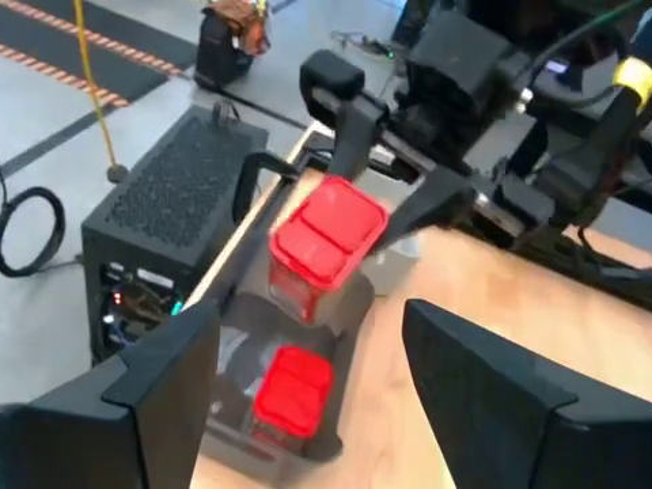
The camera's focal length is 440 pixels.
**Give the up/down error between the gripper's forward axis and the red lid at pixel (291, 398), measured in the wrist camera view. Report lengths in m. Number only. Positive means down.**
0.151

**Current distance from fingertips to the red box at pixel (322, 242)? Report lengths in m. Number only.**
0.140

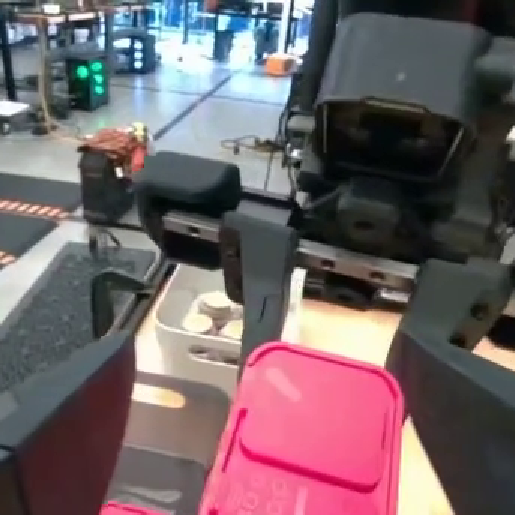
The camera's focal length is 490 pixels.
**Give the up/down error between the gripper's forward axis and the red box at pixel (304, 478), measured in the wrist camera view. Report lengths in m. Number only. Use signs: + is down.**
0.036

